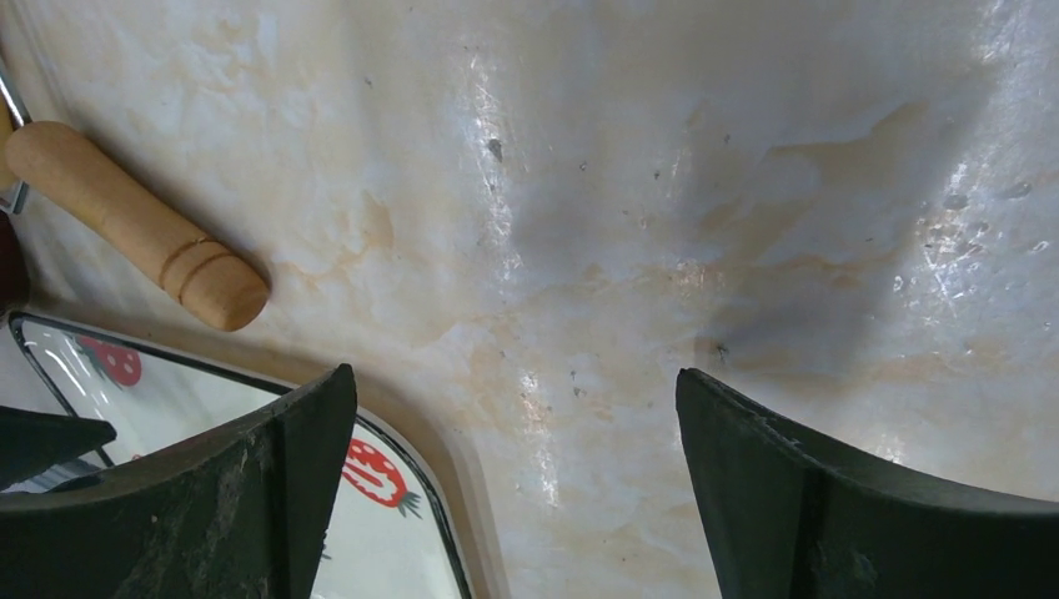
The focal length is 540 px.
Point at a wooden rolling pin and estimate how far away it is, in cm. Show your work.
Location: (56, 161)
Edges: (117, 247), (156, 197)
Size in the image = √((156 − 117)² + (247 − 197)²) = 63 px
Physical size ≈ 2.5 cm
Distance = focal length × physical size / size in the image = 540 × 2.5 / 63 = 21.4 cm
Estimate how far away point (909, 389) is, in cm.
13.2
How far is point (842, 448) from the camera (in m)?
0.092
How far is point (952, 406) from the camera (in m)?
0.130
